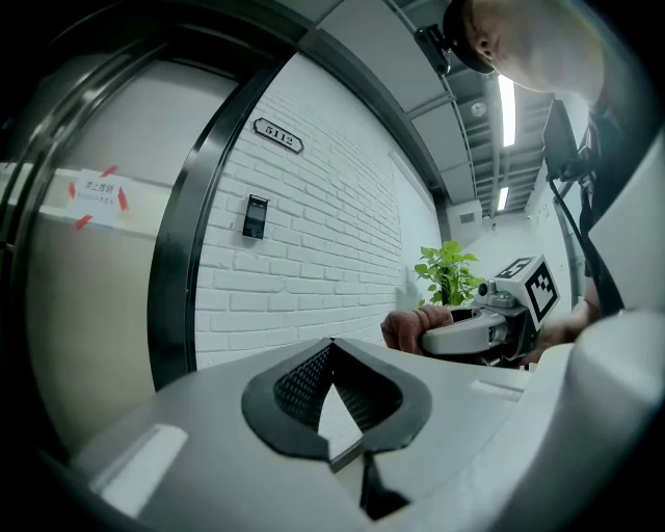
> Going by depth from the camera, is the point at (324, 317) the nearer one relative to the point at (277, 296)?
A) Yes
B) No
B)
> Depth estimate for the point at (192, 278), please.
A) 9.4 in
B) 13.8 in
B)
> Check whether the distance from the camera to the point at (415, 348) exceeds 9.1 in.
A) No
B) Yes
A)
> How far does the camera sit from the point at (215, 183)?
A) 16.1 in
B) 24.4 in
A)
